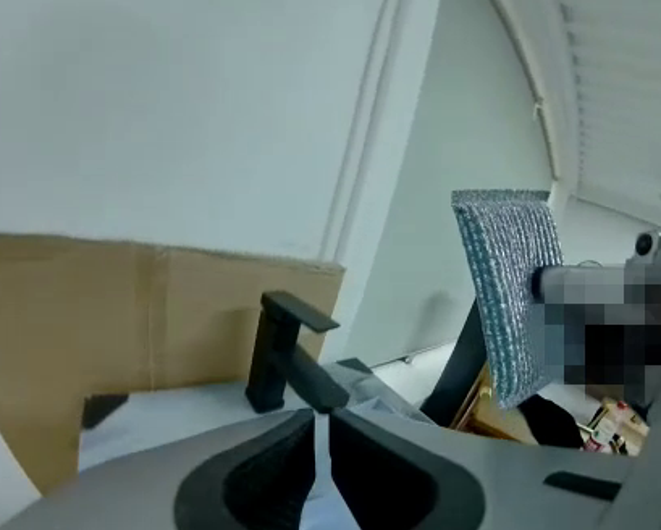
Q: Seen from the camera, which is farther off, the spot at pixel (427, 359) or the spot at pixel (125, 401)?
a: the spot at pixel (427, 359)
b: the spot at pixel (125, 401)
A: a
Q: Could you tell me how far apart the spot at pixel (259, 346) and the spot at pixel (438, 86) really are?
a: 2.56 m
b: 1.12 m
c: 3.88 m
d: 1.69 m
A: b
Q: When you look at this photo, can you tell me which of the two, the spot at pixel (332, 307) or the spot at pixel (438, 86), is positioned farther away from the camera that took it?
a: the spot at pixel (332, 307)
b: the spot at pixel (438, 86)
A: b
